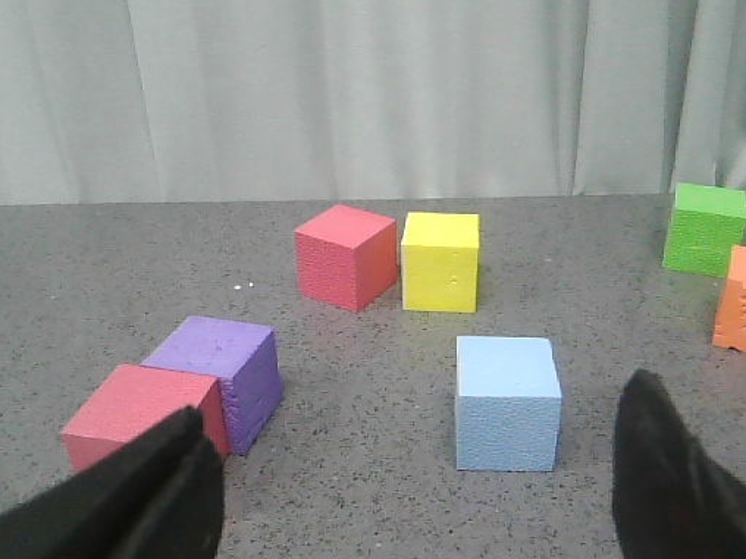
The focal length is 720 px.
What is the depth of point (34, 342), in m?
0.547
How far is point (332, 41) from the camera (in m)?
0.695
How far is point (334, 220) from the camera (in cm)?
59.5
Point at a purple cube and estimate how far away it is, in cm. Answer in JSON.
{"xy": [235, 351], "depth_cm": 44.0}
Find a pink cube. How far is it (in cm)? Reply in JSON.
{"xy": [347, 247], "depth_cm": 55.8}
